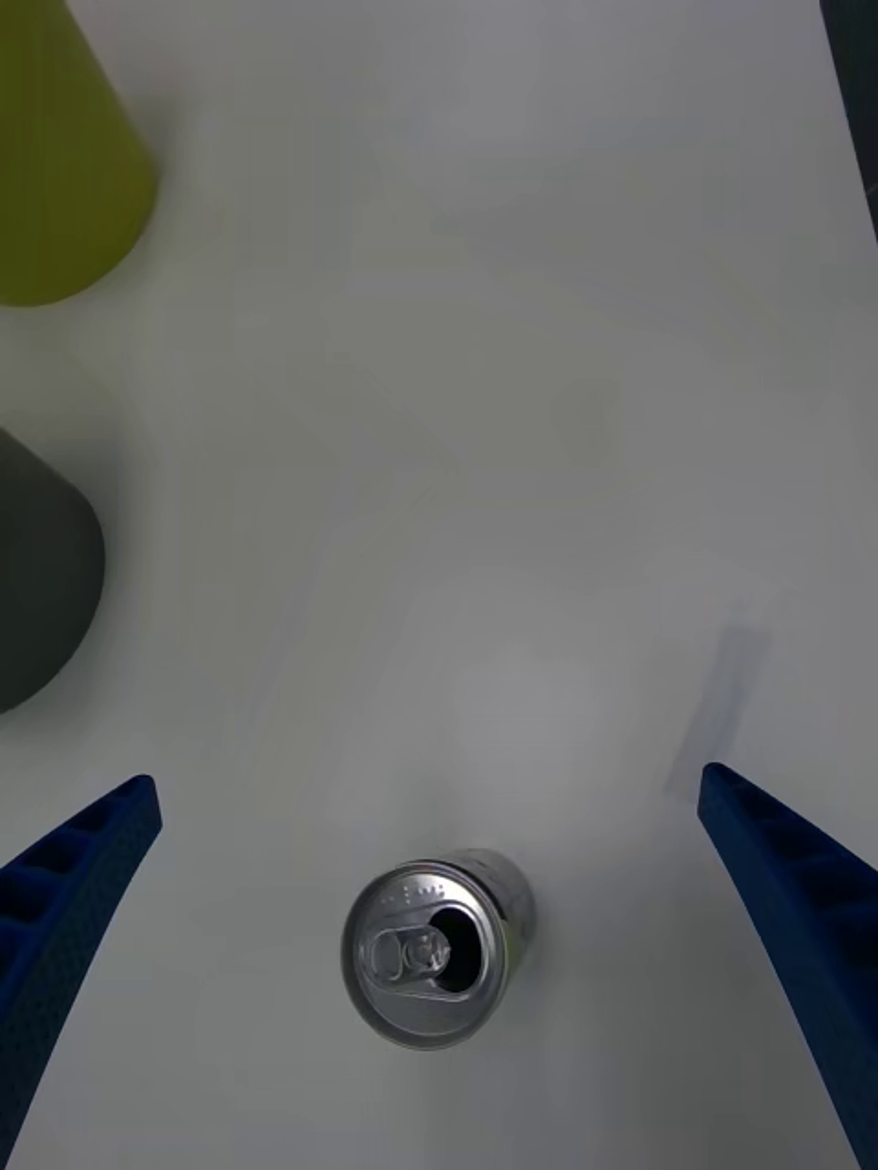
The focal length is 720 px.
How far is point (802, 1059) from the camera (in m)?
0.280
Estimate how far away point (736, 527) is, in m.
0.343
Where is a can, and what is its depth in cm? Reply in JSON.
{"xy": [430, 953], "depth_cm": 22.1}
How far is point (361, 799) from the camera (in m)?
0.343
